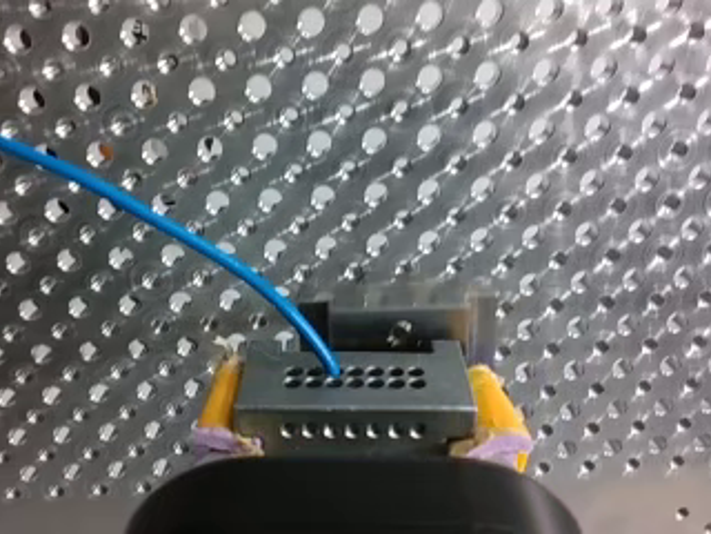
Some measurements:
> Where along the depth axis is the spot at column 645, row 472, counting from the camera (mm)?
About 304 millimeters
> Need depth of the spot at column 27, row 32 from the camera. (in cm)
About 23 centimeters
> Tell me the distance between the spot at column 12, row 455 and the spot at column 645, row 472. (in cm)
About 28 centimeters
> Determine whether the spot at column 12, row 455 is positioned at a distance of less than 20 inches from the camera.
Yes
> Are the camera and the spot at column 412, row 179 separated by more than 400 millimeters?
No
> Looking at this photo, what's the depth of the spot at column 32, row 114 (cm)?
About 24 centimeters
